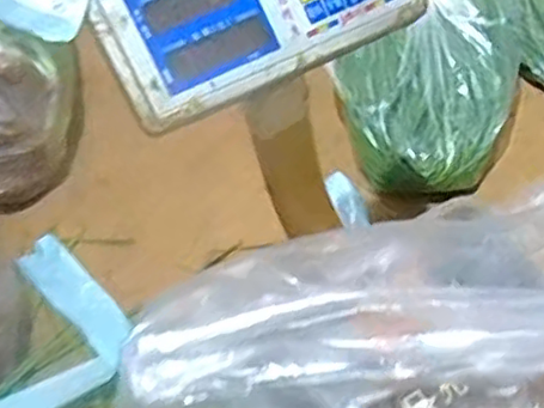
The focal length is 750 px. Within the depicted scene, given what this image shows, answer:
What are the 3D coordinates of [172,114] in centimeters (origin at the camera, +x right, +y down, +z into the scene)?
(-7.0, -6.4, 55.9)

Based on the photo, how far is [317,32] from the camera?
22.60 inches

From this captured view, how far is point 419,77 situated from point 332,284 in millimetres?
601

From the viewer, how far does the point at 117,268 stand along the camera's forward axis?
1089 mm

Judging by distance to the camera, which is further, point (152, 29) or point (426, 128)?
point (426, 128)

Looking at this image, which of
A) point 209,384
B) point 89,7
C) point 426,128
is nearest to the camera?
point 209,384

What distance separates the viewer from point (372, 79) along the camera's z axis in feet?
3.32

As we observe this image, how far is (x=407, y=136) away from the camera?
3.244 ft

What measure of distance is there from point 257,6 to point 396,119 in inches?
18.16

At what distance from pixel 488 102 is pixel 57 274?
2.013 feet

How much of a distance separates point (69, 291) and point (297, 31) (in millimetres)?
560

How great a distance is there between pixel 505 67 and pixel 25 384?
29.12 inches

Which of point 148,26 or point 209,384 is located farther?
point 148,26

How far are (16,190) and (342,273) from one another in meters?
0.76

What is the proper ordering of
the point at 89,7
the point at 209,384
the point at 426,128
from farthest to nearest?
the point at 426,128, the point at 89,7, the point at 209,384

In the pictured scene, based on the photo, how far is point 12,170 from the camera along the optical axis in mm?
1107

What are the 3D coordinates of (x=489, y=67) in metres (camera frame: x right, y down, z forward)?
(0.296, -0.184, 1.004)

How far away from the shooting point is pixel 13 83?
1085mm

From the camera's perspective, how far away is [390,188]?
1.03 metres

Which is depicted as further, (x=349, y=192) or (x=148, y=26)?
(x=349, y=192)

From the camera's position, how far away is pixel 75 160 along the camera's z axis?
1169mm

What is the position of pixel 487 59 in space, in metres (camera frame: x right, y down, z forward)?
(0.295, -0.197, 1.013)

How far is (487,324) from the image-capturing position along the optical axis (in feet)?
1.48
